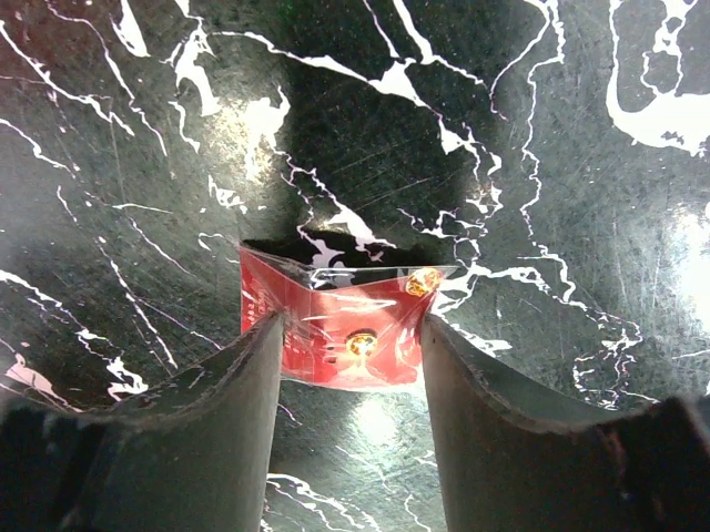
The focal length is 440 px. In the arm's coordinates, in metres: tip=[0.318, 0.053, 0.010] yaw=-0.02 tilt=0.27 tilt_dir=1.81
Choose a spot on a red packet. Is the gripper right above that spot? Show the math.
Red packet: pixel (351, 338)
Where the gripper would land: (354, 327)
Error right in the picture: about -0.001 m
Error up in the picture: about -0.004 m
Picture right, in the arm's axes = (cos(yaw), sin(yaw)) = (cos(-0.02), sin(-0.02)) = (1.000, -0.020)
Picture up, in the arm's axes = (-sin(yaw), cos(yaw)) = (0.020, 1.000)
Move = error right * picture right + error up * picture up = -0.001 * (1.000, -0.020) + (-0.004) * (0.020, 1.000) = (-0.001, -0.004) m
Target = tip + move = (0.318, 0.053) + (-0.001, -0.004) = (0.317, 0.049) m
Length of the move = sqrt((-0.001)^2 + (-0.004)^2) = 0.004 m
Lined up (within 0.02 m)? 0.004 < 0.02, so yes
